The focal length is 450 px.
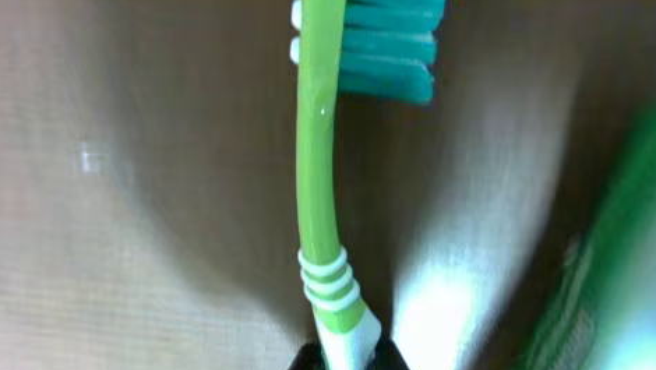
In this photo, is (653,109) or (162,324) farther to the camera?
(162,324)

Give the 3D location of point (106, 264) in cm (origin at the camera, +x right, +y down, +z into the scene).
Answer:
(-4.3, 1.6, 8.9)

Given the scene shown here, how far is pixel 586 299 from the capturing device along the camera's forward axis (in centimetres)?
7.2

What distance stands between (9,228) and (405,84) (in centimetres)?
7.8

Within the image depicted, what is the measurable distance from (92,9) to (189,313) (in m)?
0.059

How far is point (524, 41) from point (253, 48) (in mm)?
38

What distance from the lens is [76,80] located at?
7.1cm

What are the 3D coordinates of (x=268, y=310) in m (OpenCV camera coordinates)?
(-0.012, 0.026, 0.092)

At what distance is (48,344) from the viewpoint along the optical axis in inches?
3.98

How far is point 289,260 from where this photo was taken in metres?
0.085

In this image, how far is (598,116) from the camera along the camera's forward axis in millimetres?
68

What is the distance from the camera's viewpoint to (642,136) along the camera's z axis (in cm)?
6.7

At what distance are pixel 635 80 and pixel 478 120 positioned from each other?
23 millimetres

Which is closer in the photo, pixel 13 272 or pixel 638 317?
pixel 638 317

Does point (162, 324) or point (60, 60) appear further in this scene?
point (162, 324)

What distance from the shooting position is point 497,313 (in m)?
0.088

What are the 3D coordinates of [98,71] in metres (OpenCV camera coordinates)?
(-0.035, -0.017, 0.070)

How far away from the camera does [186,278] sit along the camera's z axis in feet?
0.292

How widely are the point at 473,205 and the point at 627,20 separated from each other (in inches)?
1.34

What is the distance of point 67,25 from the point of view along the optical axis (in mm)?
67
